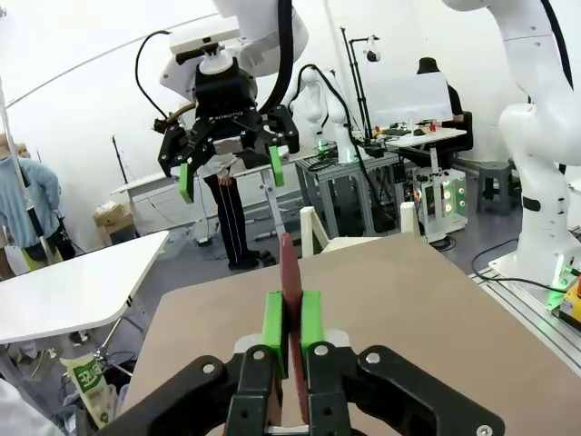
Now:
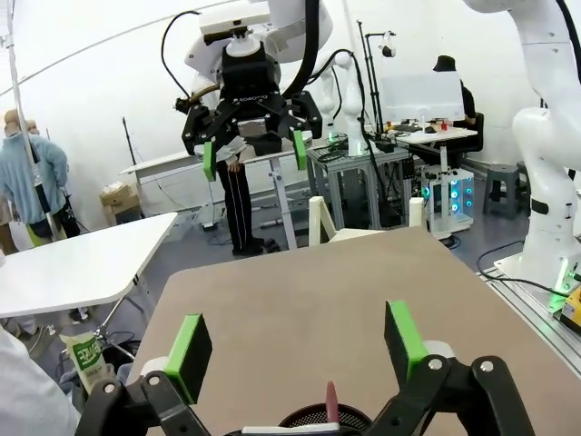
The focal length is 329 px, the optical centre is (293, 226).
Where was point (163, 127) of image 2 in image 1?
[153, 144]
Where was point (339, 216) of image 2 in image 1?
[332, 224]
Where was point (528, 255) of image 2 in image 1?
[523, 253]
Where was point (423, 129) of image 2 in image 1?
[412, 132]
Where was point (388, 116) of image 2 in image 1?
[376, 121]
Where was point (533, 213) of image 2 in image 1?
[525, 210]
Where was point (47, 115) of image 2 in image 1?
[37, 137]
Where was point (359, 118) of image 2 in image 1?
[346, 125]
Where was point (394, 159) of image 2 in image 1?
[384, 164]
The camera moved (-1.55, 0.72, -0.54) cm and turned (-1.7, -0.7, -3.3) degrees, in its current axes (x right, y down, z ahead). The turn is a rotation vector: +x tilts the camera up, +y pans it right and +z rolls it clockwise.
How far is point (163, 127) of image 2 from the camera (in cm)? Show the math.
In image 1: (153, 144)
Lens distortion: too large to triangulate
Depth ≈ 362.6 cm
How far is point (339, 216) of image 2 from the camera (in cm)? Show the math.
In image 1: (332, 224)
Lens distortion: small
With the camera's turn undone = (332, 224) rotated by (1.7, 0.7, 3.3) degrees = (336, 217)
Shift in x = 336 - 339 = -3 px, too small to triangulate
Depth ≈ 237.0 cm
